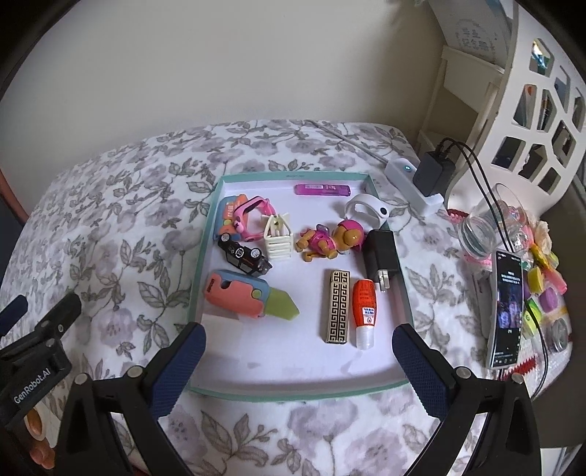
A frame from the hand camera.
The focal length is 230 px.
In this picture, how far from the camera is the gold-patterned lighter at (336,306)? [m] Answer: It's roughly 0.228 m from the lens.
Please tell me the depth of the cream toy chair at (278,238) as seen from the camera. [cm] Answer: Looks like 23.2 cm.
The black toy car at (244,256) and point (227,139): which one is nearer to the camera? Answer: Going with the black toy car at (244,256).
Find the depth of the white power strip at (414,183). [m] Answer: Around 0.315 m.
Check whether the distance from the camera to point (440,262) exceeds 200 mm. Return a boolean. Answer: true
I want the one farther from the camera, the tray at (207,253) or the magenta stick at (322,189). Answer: the magenta stick
